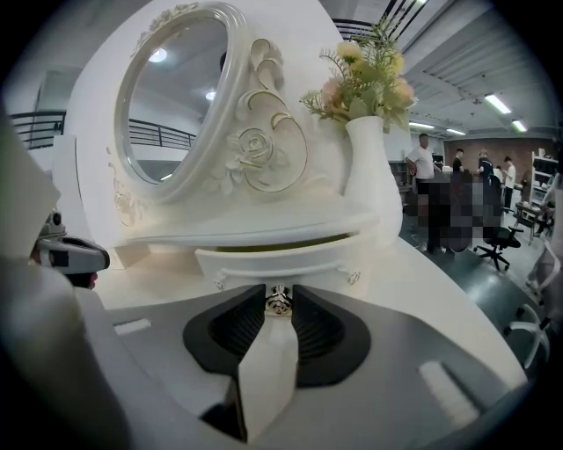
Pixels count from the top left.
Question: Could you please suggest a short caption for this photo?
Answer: Gripper at a white vanity drawer

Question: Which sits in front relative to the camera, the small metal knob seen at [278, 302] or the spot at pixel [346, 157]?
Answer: The small metal knob seen at [278, 302].

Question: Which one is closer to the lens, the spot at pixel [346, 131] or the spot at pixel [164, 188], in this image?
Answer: The spot at pixel [346, 131].

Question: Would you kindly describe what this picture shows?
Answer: A gripper reaches toward the knob of a drawer on an ornate white dressing table with an oval mirror and a vase of flowers, while people stand in a large room in the background.

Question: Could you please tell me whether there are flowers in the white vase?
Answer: Yes, the white vase holds flowers.

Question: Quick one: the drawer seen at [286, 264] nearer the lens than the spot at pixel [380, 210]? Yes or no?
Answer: Yes.

